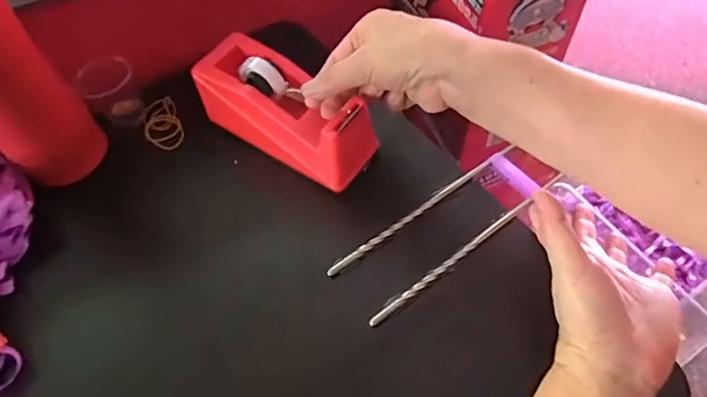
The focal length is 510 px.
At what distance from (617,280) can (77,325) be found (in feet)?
1.57

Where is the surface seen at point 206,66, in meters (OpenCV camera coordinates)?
(-0.121, -0.108, 0.422)

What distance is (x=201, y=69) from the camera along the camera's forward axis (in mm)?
422

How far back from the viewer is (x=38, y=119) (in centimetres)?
38.8

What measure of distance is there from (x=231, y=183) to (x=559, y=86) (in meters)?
0.40

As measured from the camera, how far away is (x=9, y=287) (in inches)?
15.59

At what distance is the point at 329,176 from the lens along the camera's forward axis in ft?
1.36

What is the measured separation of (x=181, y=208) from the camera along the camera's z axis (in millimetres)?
577

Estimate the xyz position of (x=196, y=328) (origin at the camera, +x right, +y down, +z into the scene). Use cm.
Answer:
(-18.3, 15.1, 59.8)

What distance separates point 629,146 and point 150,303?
1.612ft

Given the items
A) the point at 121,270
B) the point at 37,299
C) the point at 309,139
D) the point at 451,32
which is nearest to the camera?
the point at 451,32

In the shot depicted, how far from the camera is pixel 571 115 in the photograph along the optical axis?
0.983 ft

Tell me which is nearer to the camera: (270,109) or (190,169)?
(270,109)

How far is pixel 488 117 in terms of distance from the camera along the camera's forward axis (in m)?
0.33

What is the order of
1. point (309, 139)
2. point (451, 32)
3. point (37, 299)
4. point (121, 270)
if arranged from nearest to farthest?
1. point (451, 32)
2. point (309, 139)
3. point (37, 299)
4. point (121, 270)

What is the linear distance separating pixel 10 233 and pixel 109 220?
0.12m

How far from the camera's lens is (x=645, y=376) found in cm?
29.3

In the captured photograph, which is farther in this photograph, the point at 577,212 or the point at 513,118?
the point at 577,212

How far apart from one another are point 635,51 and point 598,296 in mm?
1596

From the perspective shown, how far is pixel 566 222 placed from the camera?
0.33 metres

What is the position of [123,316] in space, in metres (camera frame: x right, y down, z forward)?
(-0.243, 0.125, 0.543)

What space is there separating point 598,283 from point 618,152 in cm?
7.9
